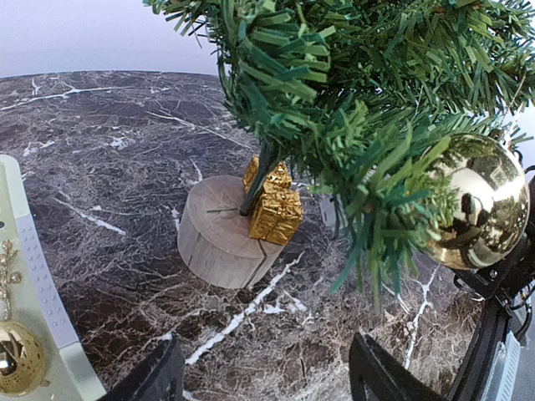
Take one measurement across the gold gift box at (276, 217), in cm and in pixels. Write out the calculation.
Real size ≈ 4.5 cm
Edge pixels: (269, 241), (286, 188)
Size in pixels = √((286 − 269)² + (241 − 188)²) = 56 px
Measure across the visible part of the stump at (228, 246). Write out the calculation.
Real size ≈ 9.6 cm
Edge pixels: (193, 188), (251, 283)
Size in pixels = √((251 − 193)² + (283 − 188)²) = 111 px
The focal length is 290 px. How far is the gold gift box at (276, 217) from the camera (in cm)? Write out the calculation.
Distance = focal length × real size / size in pixels = 290 × 4.5 / 56 = 23.3 cm
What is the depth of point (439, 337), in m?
0.28
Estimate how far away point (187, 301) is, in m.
0.22
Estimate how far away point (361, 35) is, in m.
0.11
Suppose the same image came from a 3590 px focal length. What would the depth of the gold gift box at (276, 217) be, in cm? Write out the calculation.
Distance = focal length × real size / size in pixels = 3590 × 4.5 / 56 = 288.5 cm
